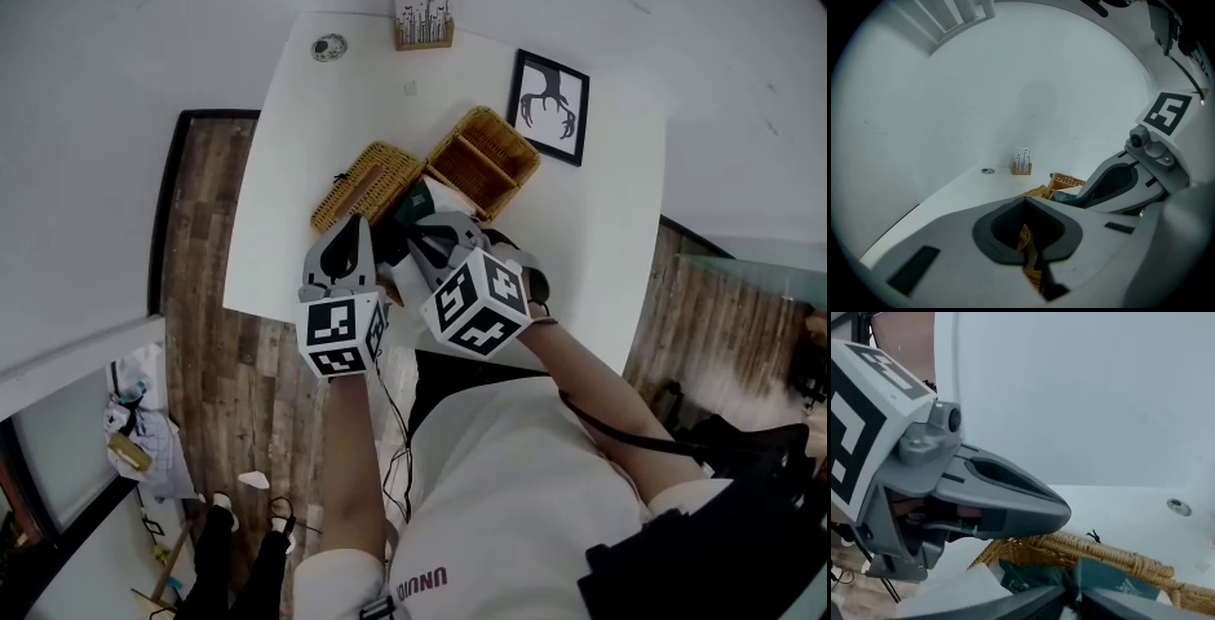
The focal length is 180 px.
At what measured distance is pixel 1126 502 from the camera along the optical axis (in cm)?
33.1

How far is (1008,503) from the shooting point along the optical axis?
10.6cm

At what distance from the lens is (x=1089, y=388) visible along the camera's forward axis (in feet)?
2.769

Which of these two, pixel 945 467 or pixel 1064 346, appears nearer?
pixel 945 467

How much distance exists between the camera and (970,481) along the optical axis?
10.7 centimetres

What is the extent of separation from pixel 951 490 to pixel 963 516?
2.4 cm

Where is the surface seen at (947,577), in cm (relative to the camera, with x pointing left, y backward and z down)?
(11.4, -21.7, 14.8)

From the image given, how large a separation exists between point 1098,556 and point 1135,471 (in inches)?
25.59

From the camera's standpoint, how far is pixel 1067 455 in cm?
101.8

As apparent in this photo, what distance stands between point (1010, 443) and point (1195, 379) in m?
0.896

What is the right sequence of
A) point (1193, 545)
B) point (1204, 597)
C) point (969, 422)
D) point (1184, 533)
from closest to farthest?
1. point (1204, 597)
2. point (1193, 545)
3. point (1184, 533)
4. point (969, 422)

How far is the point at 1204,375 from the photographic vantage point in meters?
0.290

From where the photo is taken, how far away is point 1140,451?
0.610 meters

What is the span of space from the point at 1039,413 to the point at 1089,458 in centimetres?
39.4

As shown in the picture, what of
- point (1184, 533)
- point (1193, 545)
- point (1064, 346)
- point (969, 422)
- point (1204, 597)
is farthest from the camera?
point (969, 422)

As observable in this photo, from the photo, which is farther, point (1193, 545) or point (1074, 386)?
point (1074, 386)

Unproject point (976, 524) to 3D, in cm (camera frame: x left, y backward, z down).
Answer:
(3.1, -11.1, 3.7)

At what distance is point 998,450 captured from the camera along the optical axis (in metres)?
1.065

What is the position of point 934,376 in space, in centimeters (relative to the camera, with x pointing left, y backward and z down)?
(72.0, -136.1, -70.7)

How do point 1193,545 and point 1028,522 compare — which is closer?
point 1028,522

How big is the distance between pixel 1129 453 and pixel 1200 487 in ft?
1.362

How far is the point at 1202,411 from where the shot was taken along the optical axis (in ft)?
1.011

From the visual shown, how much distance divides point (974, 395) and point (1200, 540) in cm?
108.1
